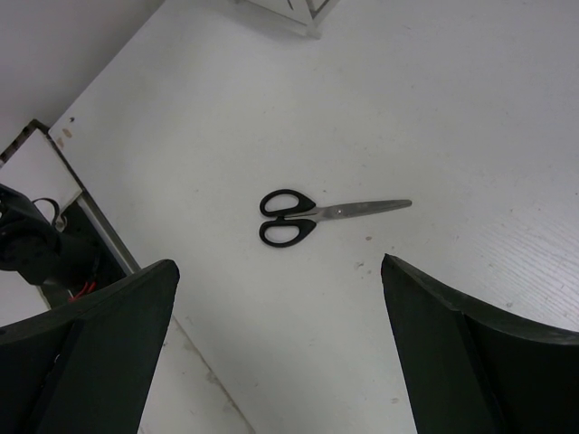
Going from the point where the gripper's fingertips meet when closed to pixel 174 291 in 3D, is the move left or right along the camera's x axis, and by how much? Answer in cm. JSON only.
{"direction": "left", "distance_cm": 4.3}

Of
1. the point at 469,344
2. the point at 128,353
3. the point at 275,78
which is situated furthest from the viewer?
the point at 275,78

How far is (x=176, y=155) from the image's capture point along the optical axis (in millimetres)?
471

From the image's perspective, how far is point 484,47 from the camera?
365mm

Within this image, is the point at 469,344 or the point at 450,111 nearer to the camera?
the point at 469,344

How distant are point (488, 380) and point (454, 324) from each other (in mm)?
15

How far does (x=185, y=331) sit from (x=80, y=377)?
32.4cm

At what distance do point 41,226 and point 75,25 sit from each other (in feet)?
1.247

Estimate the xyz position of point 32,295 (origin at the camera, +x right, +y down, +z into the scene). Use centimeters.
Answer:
(-35.6, 10.4, 48.5)

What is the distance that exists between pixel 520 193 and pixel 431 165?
8.0 cm

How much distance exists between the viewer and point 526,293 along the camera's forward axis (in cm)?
28.7

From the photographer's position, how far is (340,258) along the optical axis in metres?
0.351

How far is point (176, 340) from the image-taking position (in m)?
0.386

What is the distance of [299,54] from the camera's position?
1.474 feet

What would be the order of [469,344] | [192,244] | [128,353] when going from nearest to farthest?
[469,344]
[128,353]
[192,244]

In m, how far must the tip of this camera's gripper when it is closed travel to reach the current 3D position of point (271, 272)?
0.227

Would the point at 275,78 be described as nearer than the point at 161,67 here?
Yes

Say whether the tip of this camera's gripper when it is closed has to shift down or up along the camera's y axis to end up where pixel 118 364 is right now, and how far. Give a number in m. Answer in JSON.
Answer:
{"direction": "down", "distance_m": 0.021}

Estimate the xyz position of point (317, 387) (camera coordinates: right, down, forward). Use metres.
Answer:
(0.024, 0.152, 0.322)

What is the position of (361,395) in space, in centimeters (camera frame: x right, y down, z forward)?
(6.1, 15.2, 30.7)

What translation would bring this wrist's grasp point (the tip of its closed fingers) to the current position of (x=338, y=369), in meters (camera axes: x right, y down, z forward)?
(0.048, 0.116, 0.171)

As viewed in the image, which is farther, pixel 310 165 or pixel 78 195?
pixel 78 195

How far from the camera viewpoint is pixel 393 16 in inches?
16.43

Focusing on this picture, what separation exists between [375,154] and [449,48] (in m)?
0.141

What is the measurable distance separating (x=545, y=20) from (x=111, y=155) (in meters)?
0.549

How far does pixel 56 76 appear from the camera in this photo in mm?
585

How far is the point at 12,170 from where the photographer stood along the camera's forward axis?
1.925ft
